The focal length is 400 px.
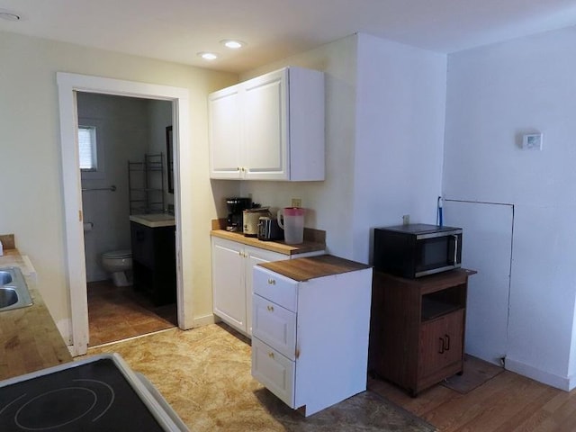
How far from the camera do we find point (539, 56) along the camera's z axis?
2572 mm

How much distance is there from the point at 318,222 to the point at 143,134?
3.25 meters

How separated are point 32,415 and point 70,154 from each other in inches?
93.2

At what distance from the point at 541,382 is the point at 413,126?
6.39 ft

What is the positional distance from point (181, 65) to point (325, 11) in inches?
61.3

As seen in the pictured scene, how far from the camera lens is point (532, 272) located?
106 inches

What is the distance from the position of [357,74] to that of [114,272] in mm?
3697

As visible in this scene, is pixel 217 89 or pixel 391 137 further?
pixel 217 89

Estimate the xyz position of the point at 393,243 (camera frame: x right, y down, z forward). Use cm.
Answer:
(68, 18, 256)

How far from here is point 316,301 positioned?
221cm

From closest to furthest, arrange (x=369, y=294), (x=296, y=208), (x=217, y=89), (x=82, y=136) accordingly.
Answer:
(x=369, y=294)
(x=296, y=208)
(x=217, y=89)
(x=82, y=136)

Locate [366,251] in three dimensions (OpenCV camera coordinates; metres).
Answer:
(0.54, 0.25, 2.74)

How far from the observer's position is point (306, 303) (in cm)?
217

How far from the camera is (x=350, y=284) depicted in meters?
2.36

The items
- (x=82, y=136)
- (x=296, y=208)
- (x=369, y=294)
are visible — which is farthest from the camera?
(x=82, y=136)

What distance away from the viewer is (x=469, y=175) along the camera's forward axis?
3010mm

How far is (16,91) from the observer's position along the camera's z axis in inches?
104

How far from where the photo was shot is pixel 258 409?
2311 millimetres

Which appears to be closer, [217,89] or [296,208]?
[296,208]

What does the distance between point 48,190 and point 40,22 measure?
3.54 feet

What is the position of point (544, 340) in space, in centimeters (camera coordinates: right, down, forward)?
(170, 83, 263)

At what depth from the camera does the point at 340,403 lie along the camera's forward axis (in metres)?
2.38

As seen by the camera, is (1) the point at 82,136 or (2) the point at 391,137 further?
(1) the point at 82,136
